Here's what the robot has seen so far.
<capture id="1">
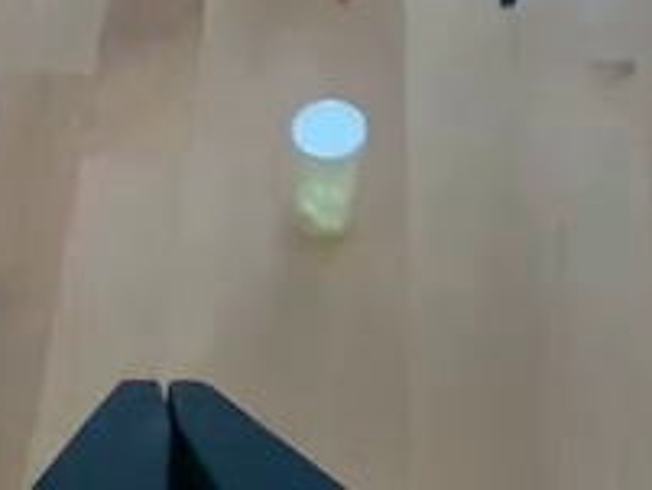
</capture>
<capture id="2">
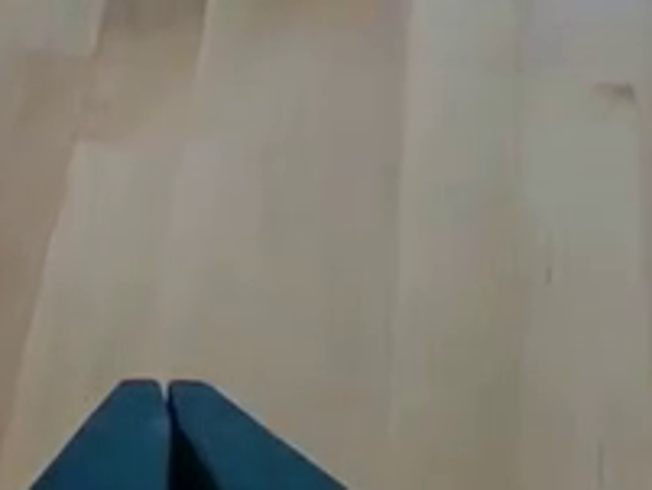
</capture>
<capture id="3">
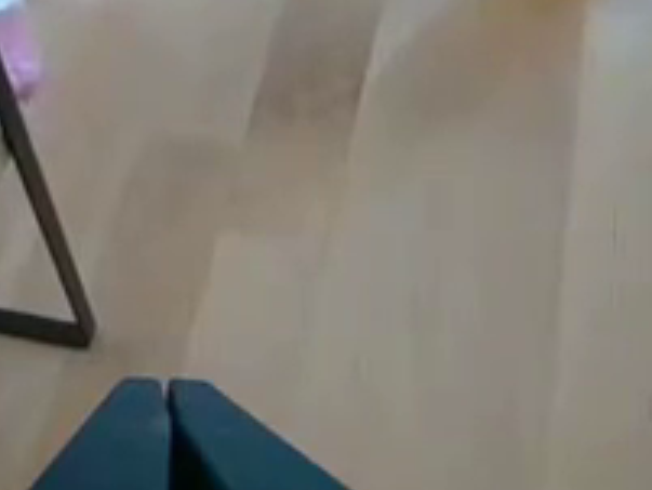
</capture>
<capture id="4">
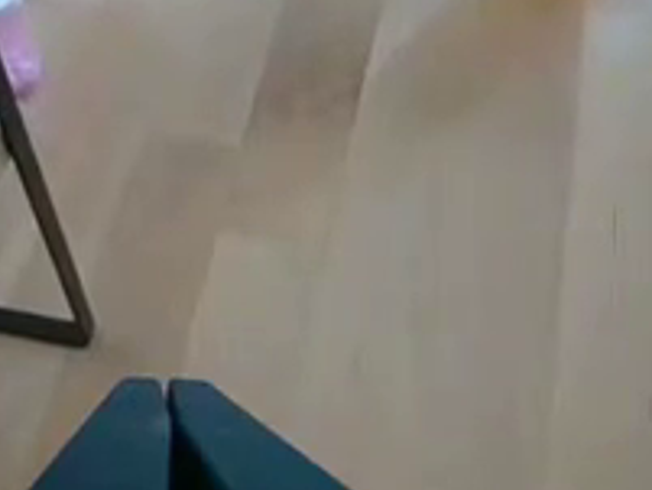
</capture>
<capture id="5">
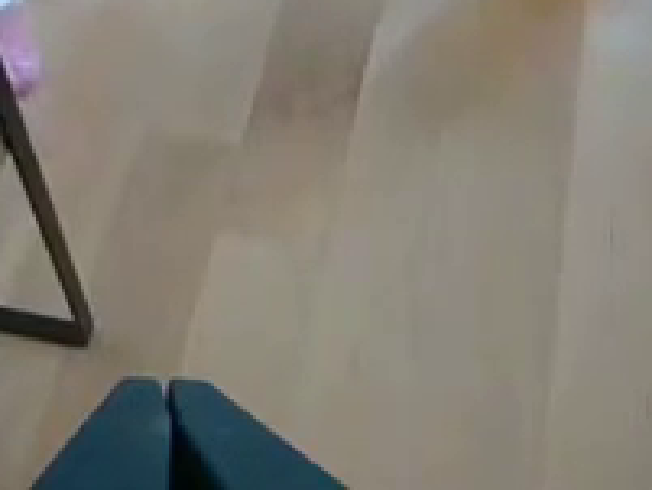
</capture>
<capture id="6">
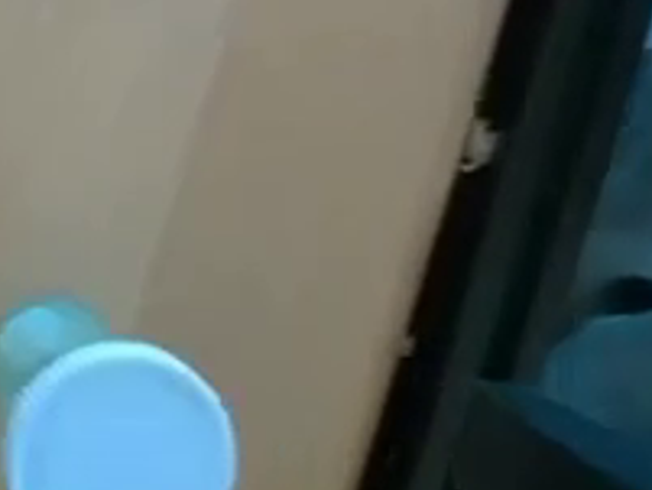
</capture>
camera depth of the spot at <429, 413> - 0.20 m
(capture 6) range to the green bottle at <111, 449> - 0.12 m
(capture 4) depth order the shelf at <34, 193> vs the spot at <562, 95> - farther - the spot at <562, 95>
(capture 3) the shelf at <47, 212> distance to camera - 0.36 m
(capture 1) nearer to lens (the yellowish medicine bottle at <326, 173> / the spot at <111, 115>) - the yellowish medicine bottle at <326, 173>
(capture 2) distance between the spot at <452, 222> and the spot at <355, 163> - 0.05 m
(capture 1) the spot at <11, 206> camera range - 0.45 m
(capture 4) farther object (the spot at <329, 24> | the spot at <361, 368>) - the spot at <329, 24>
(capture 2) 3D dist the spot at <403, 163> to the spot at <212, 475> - 0.39 m
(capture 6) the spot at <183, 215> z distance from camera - 0.18 m
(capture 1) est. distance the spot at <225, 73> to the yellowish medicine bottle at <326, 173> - 0.11 m
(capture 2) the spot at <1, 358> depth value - 0.40 m
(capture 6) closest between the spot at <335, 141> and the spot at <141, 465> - the spot at <141, 465>
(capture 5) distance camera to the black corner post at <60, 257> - 0.37 m
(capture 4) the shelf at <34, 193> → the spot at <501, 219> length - 0.21 m
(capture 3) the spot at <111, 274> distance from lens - 0.45 m
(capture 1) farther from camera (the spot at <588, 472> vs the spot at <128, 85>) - the spot at <128, 85>
